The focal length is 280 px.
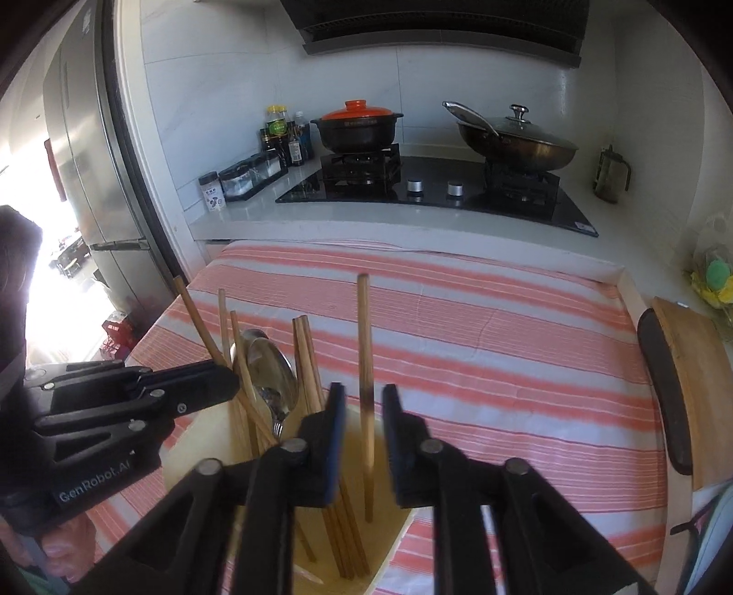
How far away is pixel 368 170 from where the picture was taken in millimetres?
668

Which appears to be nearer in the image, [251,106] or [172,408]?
[172,408]

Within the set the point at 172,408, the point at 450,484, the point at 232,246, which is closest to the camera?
the point at 450,484

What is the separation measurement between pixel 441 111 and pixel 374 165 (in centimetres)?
39.1

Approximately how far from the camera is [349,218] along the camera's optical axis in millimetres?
522

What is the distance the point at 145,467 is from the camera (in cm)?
6.5

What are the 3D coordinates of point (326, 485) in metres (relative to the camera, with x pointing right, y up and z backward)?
(-0.009, -0.046, -0.067)

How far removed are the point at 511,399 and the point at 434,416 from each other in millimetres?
94

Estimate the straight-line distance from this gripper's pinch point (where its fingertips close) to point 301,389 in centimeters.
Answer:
6.2

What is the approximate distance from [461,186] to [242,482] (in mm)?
612

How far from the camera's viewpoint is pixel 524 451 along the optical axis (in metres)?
0.23

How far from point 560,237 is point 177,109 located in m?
0.96

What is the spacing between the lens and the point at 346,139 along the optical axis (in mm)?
617

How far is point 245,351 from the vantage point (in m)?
0.18

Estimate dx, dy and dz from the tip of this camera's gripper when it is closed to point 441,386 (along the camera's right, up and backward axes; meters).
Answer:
(0.091, -0.045, -0.181)

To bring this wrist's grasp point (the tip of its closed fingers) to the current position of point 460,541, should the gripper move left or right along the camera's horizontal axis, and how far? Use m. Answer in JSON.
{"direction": "right", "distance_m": 0.020}

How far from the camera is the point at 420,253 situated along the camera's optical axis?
50.2 centimetres

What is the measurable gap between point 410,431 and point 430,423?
21.3 cm

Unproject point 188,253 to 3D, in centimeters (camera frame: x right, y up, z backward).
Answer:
(-48.1, 17.6, -66.5)

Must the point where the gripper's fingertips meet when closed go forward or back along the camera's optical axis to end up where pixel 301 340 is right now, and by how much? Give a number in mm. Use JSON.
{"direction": "forward", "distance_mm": 43}

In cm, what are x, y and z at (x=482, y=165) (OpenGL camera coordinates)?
(38.5, 47.9, -74.4)

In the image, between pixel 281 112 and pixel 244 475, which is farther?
pixel 281 112

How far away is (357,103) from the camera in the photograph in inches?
23.03

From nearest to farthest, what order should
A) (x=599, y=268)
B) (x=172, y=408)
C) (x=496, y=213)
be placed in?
1. (x=172, y=408)
2. (x=599, y=268)
3. (x=496, y=213)

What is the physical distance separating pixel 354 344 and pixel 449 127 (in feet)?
2.81

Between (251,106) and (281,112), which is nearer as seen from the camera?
(251,106)

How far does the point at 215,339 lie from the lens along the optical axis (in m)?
0.40
